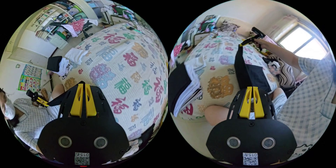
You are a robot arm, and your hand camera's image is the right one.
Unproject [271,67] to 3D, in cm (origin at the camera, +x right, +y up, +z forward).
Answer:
(36.2, 35.6, 89.6)

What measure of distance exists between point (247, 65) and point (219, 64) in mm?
303

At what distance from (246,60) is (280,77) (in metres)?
0.701

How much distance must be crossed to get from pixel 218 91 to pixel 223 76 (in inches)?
5.52

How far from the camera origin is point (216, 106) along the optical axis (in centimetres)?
25.9

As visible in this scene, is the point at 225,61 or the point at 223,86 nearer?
the point at 223,86

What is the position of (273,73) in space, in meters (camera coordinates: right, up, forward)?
(0.395, 0.236, 0.871)

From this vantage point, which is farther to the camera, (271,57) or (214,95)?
(271,57)

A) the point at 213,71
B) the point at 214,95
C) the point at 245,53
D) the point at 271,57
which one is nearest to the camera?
the point at 214,95

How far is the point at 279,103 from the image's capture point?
1.434 feet

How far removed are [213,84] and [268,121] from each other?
1.291ft

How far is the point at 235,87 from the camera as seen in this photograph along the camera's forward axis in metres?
0.383

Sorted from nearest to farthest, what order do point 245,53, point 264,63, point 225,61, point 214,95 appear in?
point 214,95 < point 225,61 < point 245,53 < point 264,63

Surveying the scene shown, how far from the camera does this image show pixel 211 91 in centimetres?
26.1

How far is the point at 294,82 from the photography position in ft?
2.431

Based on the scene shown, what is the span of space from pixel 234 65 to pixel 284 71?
86.2 cm

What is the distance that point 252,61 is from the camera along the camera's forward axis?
0.687 meters

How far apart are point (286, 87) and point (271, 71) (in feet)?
1.389

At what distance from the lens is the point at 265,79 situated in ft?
2.053

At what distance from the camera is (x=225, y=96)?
12.27 inches

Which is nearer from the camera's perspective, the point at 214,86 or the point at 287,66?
the point at 214,86

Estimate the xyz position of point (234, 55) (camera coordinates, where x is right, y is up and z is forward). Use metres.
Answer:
(-0.236, 0.408, 0.552)

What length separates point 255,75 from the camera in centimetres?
55.6
